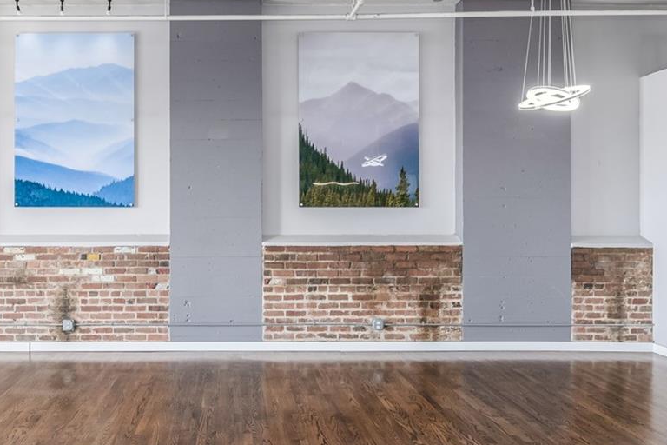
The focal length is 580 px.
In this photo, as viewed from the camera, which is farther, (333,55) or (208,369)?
(333,55)

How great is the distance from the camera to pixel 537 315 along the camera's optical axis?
605cm

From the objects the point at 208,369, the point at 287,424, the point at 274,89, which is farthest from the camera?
the point at 274,89

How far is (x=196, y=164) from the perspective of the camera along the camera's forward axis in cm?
542

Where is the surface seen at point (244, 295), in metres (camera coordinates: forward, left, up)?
(5.53, 0.90, -0.70)

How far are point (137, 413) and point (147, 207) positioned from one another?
2.39m

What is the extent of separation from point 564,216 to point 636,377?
1.56m

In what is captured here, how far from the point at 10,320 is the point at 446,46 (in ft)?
16.8

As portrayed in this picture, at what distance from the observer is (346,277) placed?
5719mm

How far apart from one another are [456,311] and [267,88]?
2.87 meters

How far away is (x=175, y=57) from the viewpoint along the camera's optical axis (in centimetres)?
534

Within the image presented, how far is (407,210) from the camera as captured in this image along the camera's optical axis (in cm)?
602

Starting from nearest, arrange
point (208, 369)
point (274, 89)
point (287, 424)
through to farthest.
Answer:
1. point (287, 424)
2. point (208, 369)
3. point (274, 89)

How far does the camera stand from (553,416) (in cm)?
418

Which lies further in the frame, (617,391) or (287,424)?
(617,391)

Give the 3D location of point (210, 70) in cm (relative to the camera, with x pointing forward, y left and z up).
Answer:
(542, 122, 148)

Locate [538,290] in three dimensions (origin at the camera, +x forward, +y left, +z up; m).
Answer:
(6.05, -1.89, -0.65)

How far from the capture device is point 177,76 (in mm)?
5360

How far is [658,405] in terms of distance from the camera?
4559mm

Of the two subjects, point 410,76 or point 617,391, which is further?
point 410,76

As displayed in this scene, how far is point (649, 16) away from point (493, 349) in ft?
12.0

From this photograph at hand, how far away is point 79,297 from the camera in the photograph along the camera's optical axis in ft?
17.2

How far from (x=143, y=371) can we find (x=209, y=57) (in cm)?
298
